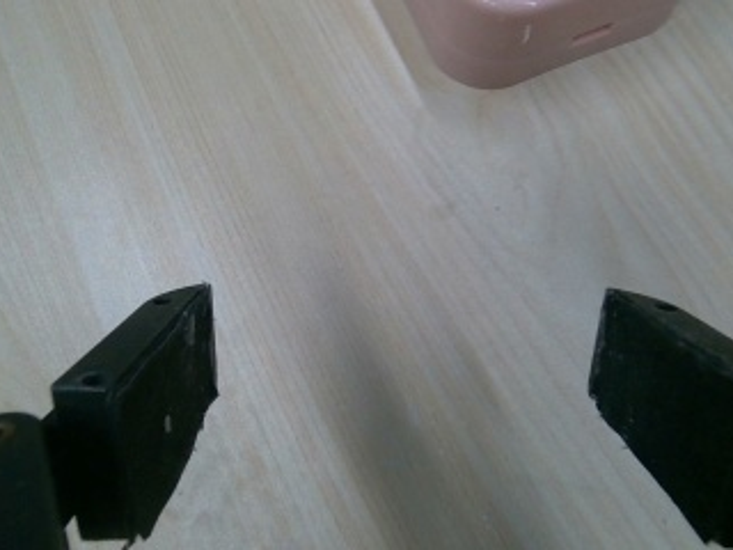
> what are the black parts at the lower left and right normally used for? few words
gripping and holding objects
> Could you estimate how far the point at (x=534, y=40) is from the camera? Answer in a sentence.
The point at (x=534, y=40) is at a depth of 14.4 cm.
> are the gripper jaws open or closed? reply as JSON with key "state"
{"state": "open"}
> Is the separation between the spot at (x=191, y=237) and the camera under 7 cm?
No
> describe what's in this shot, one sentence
Two black gripper jaws frame a pale wood-grain surface, with a rounded pink plastic-looking object partly cut off at the top right.
